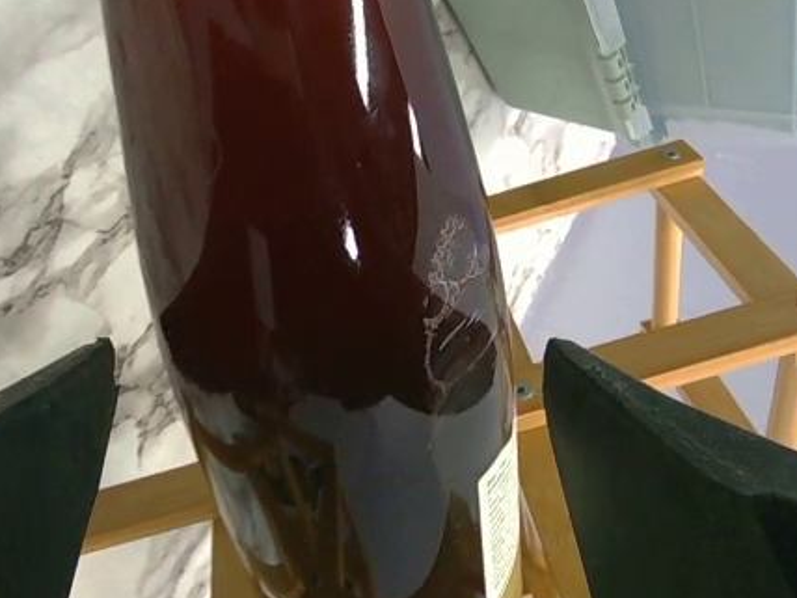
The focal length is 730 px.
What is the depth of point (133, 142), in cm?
11.8
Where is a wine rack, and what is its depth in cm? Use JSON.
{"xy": [788, 323], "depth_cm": 25.6}
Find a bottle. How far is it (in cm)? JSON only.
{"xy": [317, 244], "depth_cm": 11.4}
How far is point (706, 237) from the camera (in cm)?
31.2
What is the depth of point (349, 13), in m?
0.107
